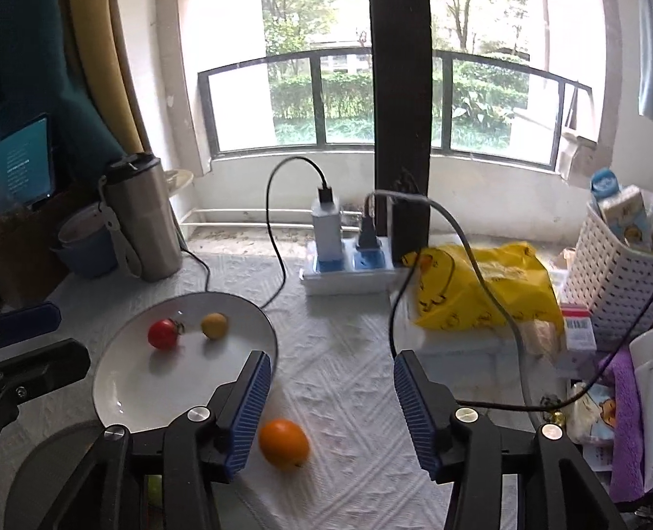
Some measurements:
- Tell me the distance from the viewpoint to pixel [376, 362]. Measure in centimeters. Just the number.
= 24.0
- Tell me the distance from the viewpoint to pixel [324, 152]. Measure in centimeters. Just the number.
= 169.2
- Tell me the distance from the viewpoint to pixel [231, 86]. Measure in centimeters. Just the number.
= 162.1
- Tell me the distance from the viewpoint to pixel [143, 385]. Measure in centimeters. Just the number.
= 22.2
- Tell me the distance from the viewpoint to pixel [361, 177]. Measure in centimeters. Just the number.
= 170.5
